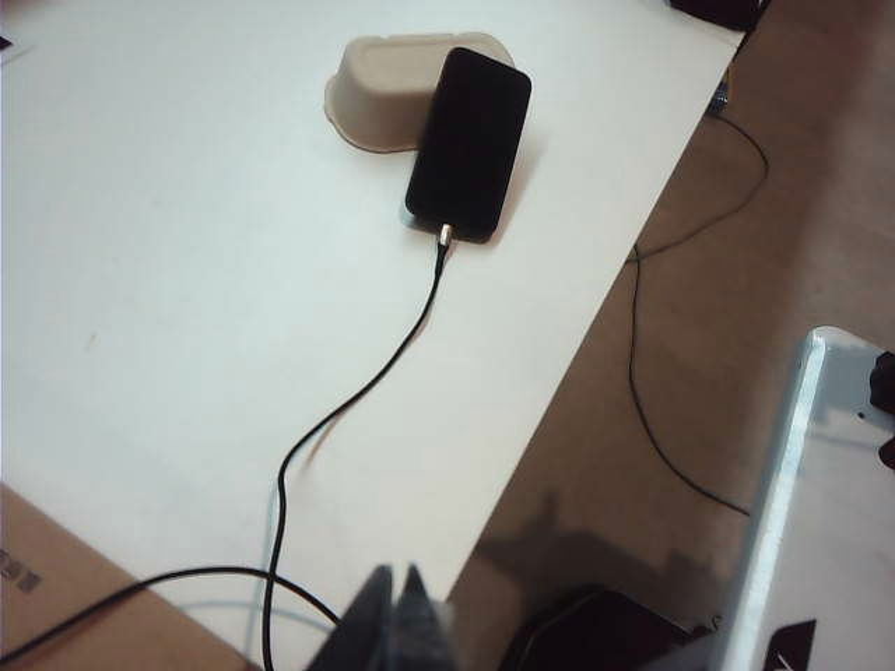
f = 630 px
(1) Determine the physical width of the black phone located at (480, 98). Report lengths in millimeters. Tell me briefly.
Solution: About 80 millimeters across.
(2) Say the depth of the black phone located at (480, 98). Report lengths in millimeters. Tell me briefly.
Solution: 549 millimeters or so.
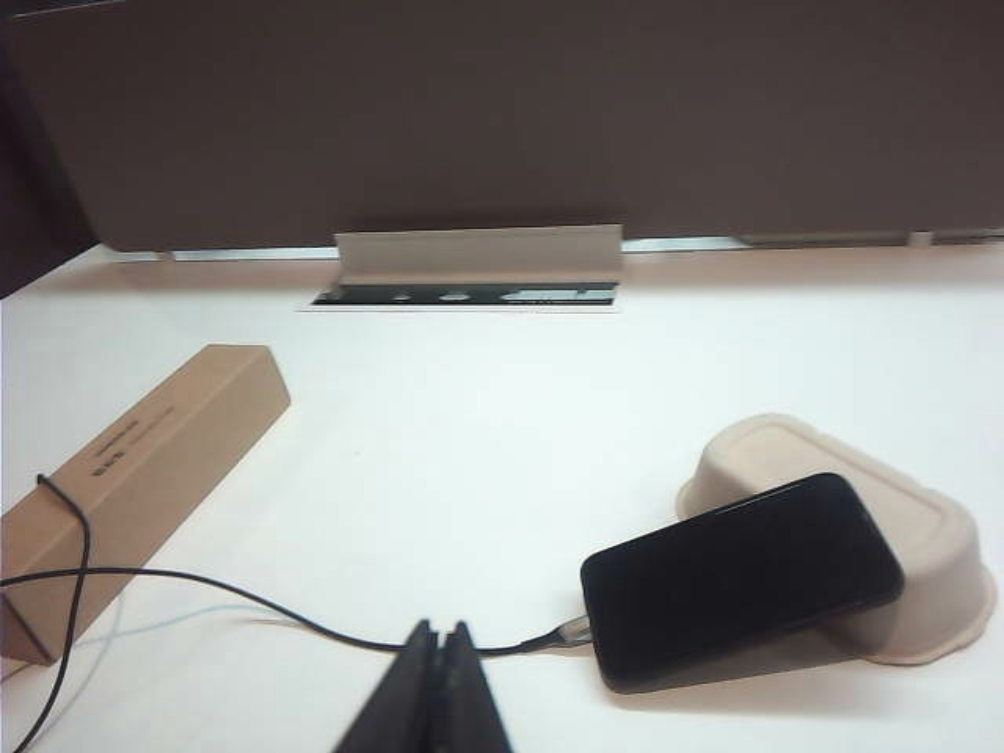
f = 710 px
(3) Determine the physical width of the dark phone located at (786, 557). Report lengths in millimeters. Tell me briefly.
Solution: About 75 millimeters across.
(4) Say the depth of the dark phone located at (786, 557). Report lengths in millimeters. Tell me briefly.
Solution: 382 millimeters or so.
